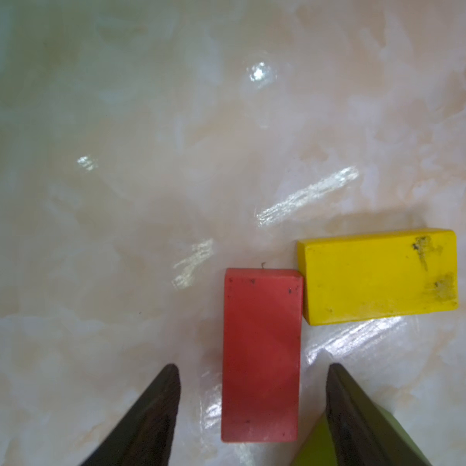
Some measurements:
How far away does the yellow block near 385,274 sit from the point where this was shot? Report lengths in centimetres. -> approximately 9.9 centimetres
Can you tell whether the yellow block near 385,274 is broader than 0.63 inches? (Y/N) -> Y
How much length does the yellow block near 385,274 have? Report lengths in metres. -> approximately 0.058 metres
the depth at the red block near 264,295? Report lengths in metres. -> approximately 0.096 metres
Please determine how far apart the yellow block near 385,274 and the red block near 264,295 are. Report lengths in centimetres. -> approximately 4.7 centimetres
